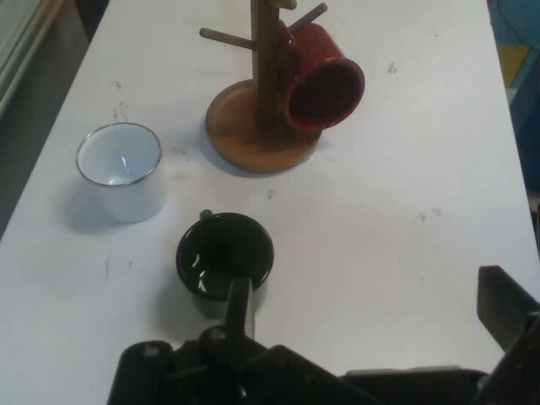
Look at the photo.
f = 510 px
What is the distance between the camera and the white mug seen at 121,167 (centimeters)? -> 57 cm
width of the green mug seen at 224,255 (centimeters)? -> 9 cm
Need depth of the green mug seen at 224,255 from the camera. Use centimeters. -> 52 cm
